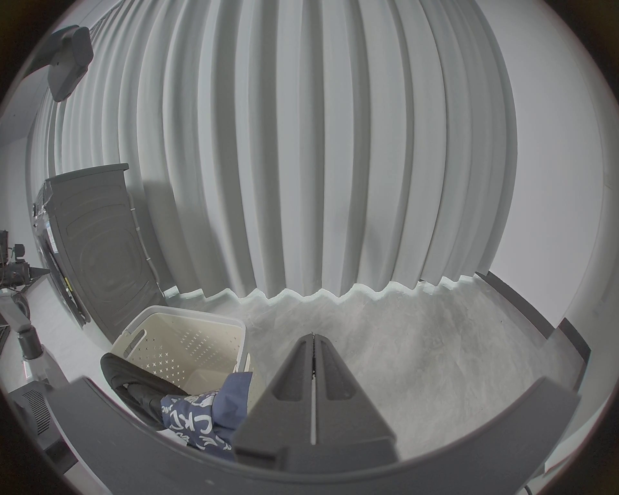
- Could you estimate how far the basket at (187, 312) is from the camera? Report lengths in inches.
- ~15.6 inches.
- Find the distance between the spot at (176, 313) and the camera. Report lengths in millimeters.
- ~398 millimeters.
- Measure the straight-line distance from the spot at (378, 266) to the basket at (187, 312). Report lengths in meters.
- ~0.880 meters.
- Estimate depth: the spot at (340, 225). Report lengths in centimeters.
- ~77.5 centimeters.
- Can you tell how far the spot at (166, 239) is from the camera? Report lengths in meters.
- ~0.774 meters.
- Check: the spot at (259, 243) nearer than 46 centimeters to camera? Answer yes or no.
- No.
